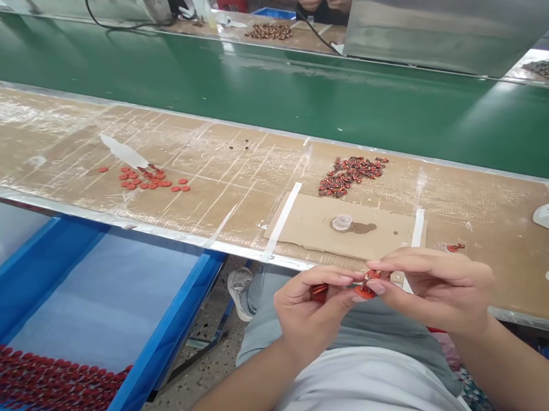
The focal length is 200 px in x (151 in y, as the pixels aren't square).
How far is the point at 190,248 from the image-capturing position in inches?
25.47

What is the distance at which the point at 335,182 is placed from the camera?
43.8 centimetres

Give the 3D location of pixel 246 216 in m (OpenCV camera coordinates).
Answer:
(-0.053, 0.032, 0.423)

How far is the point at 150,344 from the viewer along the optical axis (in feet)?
1.383

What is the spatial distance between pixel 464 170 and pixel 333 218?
1.249 feet

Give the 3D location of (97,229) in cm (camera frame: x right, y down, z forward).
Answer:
(-54.5, 10.3, 72.4)

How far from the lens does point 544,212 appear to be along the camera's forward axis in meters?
0.320

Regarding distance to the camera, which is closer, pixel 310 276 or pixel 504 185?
pixel 310 276

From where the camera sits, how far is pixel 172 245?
665 mm

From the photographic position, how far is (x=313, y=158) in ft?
1.619

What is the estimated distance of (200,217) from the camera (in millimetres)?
437

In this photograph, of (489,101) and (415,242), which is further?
(489,101)

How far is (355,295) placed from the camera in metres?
0.154

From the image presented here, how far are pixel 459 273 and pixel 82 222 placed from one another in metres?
0.933

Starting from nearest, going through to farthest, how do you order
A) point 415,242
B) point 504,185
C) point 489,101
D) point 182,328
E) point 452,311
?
1. point 452,311
2. point 415,242
3. point 504,185
4. point 182,328
5. point 489,101

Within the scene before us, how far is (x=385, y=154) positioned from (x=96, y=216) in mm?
672

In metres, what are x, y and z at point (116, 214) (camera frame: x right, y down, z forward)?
(-0.318, 0.029, 0.473)

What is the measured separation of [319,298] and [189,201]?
376 mm

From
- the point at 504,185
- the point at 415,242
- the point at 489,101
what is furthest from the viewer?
the point at 489,101

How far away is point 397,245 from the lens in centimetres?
33.9

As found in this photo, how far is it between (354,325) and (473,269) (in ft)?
1.122

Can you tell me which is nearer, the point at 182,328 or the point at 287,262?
the point at 287,262

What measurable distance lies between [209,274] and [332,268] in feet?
1.627
